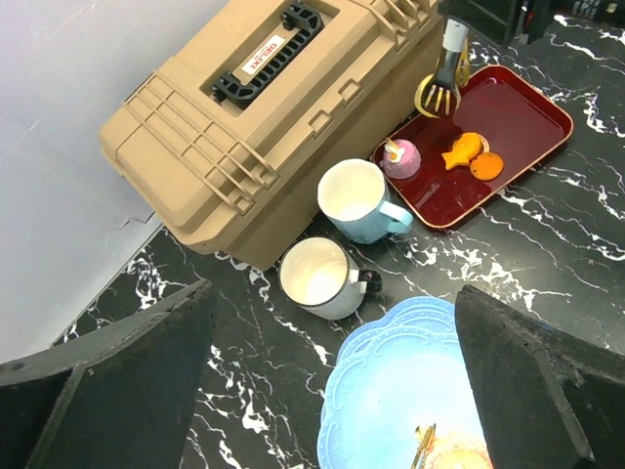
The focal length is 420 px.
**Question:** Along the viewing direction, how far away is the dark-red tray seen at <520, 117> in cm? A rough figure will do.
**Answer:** around 57 cm

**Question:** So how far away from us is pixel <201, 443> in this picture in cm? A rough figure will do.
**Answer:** around 57 cm

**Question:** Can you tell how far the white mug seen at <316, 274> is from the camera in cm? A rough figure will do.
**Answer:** around 50 cm

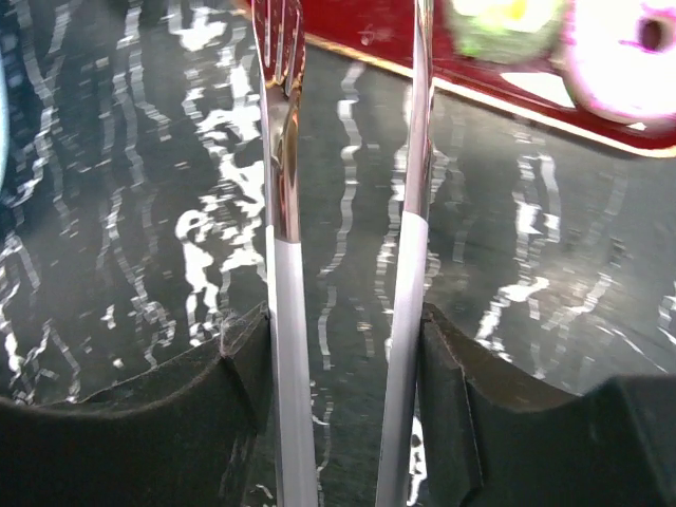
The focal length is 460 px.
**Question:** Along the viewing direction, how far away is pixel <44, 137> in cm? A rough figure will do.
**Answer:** around 31 cm

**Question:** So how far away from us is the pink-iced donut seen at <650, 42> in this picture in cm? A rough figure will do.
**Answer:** around 17 cm

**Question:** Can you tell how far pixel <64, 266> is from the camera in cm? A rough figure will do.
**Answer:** around 33 cm

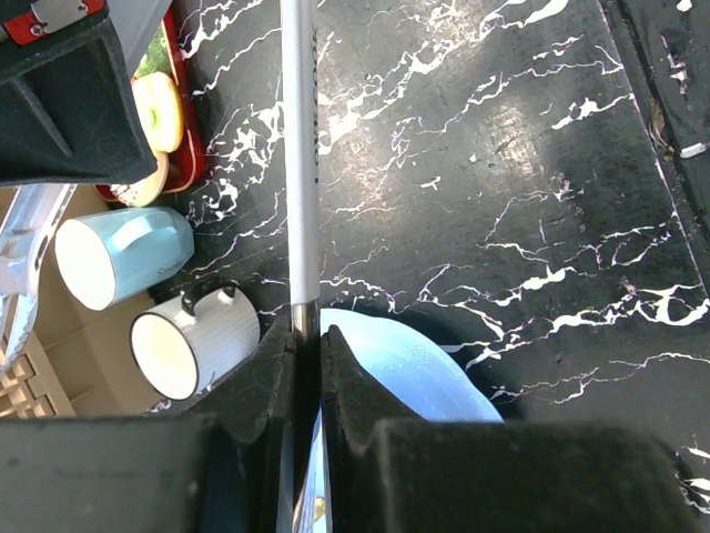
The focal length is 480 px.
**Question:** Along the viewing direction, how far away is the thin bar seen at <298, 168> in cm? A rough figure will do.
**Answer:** around 11 cm

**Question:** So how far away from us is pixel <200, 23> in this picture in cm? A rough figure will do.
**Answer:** around 41 cm

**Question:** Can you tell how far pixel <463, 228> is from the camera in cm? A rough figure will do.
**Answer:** around 36 cm

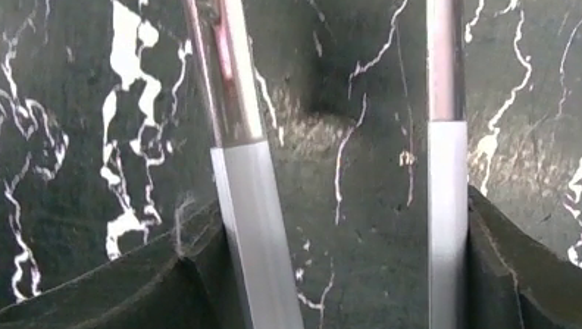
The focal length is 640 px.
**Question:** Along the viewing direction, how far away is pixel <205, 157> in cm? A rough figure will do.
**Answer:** around 26 cm

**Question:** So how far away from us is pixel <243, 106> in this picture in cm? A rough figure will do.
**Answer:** around 12 cm

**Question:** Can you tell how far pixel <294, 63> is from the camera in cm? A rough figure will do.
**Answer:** around 24 cm

